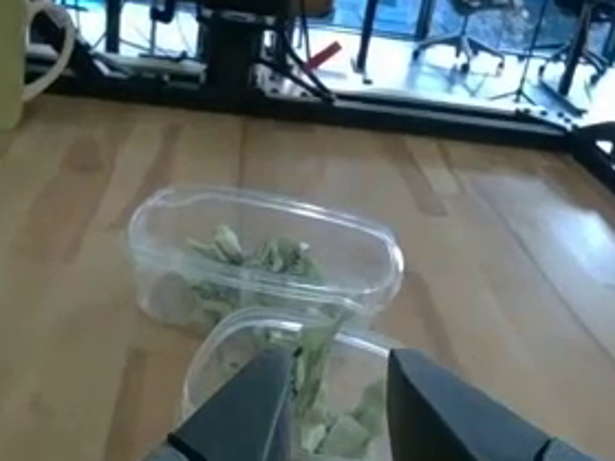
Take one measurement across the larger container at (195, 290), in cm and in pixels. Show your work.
Physical size ~ 14.1 cm
Edges: (133, 259), (402, 259)
Apparent size = 402 - 133 = 269 px
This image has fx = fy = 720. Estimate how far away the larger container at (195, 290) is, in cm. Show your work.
Depth = focal length * physical size / apparent size = 720 * 14.1 / 269 = 37.7 cm
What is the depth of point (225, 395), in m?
0.088
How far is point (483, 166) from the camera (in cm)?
68.9
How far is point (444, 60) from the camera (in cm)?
441.2
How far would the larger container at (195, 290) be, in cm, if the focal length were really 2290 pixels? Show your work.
Depth = focal length * physical size / apparent size = 2290 * 14.1 / 269 = 120.0 cm
